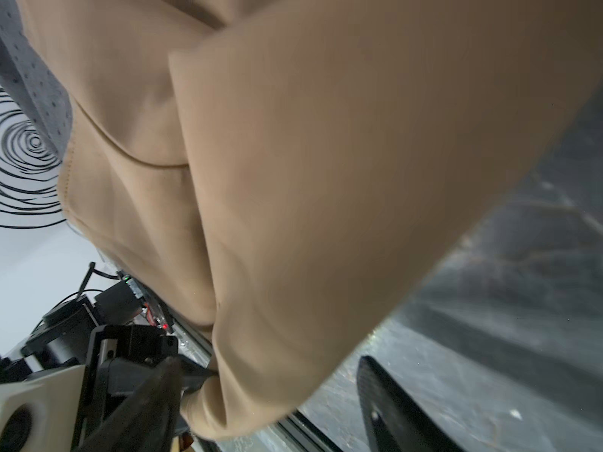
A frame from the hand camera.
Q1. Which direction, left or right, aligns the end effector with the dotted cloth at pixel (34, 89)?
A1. left

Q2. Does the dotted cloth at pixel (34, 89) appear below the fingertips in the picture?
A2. no

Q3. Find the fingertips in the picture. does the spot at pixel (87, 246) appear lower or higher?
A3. higher

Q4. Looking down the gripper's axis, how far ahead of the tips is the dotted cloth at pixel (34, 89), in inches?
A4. approx. 8.2 inches

